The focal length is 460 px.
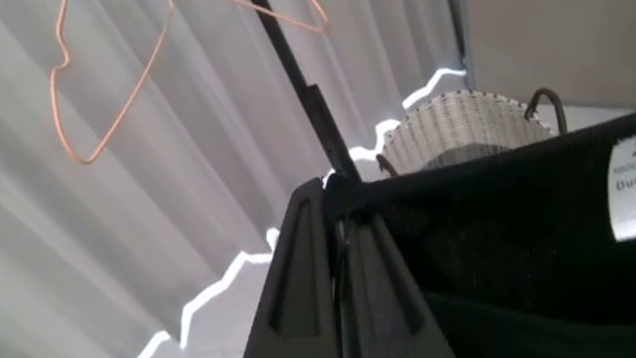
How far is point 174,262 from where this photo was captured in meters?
1.423

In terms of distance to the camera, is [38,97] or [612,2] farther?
[612,2]

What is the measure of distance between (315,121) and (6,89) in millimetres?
786

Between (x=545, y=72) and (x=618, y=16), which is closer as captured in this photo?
(x=618, y=16)

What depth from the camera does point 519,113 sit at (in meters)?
0.975

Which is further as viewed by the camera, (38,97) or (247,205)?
(247,205)

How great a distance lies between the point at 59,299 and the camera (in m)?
1.214

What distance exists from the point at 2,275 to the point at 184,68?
72.6 centimetres

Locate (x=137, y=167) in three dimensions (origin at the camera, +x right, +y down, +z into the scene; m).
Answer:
(-0.511, -0.033, 1.271)

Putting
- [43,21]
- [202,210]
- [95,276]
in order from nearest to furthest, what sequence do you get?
[43,21]
[95,276]
[202,210]

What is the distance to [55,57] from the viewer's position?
1080 mm

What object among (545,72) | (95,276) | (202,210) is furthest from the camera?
(545,72)

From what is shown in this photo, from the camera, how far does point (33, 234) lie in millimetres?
1134

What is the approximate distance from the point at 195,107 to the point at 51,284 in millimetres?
632

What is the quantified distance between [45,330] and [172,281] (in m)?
0.384

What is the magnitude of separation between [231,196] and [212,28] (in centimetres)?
49.9

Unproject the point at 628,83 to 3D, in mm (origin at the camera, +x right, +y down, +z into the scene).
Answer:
(942, -287, 1467)

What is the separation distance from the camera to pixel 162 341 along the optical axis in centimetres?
142.3

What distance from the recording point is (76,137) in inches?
45.18

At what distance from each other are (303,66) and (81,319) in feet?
3.462

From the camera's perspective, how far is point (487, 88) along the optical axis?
1808 mm

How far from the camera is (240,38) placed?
54.29 inches

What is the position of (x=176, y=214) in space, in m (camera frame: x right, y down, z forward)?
(-0.436, 0.112, 1.389)
